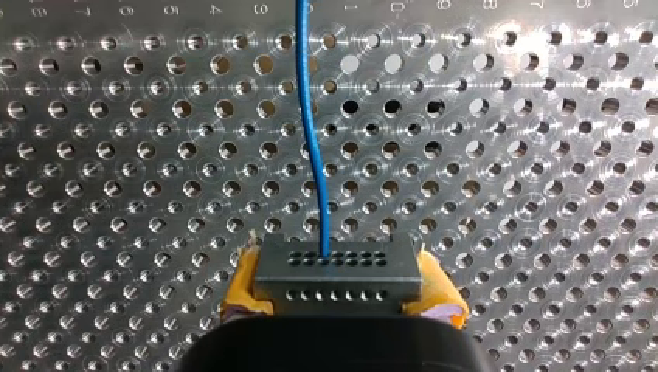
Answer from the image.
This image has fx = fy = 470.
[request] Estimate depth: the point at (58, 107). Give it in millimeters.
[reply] 226 mm
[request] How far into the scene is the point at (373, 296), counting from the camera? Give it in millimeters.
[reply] 115 mm
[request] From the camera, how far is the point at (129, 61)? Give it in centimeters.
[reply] 21.7 cm
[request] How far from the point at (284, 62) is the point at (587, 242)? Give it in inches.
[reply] 7.0 in
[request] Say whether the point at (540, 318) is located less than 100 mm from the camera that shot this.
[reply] No
